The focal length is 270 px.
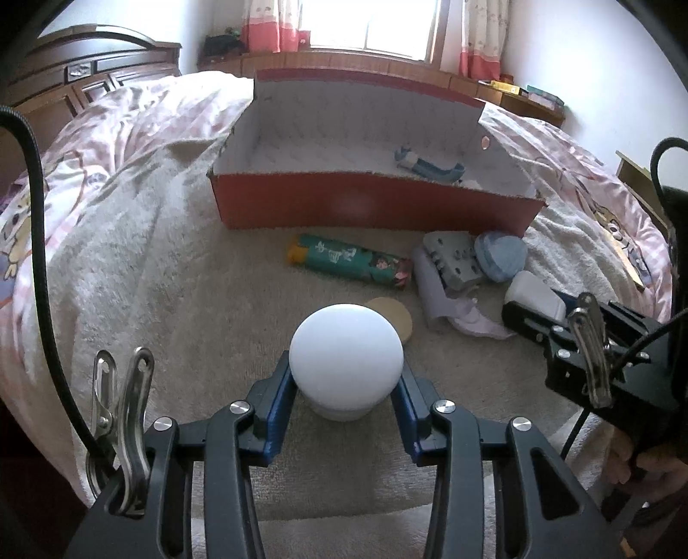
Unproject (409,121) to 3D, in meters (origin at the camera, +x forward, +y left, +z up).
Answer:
(0.269, -0.078, 0.204)

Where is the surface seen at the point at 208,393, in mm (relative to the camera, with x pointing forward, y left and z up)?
(119, 72, -55)

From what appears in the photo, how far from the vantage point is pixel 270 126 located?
0.856 feet

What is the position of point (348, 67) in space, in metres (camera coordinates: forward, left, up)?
(1.690, -0.027, 1.902)

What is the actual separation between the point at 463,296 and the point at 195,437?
170mm

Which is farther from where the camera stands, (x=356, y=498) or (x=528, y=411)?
(x=528, y=411)

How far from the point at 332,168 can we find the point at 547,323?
8.79 inches

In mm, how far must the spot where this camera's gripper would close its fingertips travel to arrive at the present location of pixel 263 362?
44

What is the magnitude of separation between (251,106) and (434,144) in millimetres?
230

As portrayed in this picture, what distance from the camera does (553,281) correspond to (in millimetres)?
196

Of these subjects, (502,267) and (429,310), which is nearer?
(429,310)

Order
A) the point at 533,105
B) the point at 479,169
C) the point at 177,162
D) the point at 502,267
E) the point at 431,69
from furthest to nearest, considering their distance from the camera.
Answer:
the point at 431,69 → the point at 533,105 → the point at 479,169 → the point at 177,162 → the point at 502,267

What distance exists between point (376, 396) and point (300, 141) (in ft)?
0.937

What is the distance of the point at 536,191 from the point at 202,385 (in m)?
0.297

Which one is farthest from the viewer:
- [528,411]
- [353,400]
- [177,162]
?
[177,162]

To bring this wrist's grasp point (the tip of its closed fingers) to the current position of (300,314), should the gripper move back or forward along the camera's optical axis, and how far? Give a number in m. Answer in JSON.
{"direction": "forward", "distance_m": 0.022}

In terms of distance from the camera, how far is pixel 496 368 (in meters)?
0.145

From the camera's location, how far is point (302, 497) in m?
0.096

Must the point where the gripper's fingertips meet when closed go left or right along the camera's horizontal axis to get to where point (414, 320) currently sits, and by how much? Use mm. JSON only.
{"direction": "right", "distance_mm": 43}

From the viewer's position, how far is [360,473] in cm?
10.6

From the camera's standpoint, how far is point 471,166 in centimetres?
29.0

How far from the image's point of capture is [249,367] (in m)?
0.131

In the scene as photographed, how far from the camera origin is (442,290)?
0.498ft

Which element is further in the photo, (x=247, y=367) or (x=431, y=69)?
(x=431, y=69)

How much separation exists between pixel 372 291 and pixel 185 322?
0.389ft

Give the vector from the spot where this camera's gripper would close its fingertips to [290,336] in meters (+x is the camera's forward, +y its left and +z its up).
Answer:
(0.014, 0.030, 0.008)

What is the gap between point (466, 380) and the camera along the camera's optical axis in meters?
0.139
